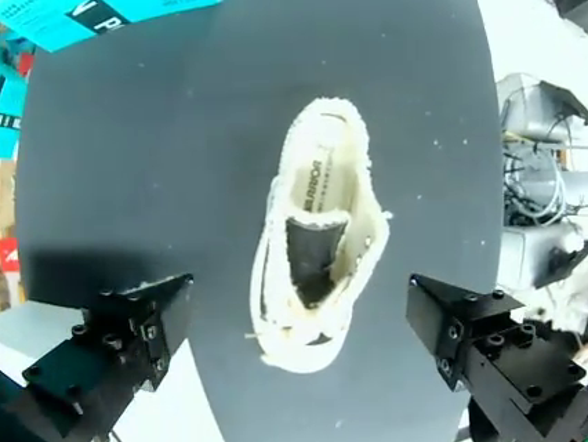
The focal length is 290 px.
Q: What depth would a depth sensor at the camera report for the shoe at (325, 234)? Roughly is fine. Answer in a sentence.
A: The estimated depth of the shoe at (325, 234) from the camera is 212 millimetres.
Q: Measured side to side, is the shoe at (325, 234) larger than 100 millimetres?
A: nope
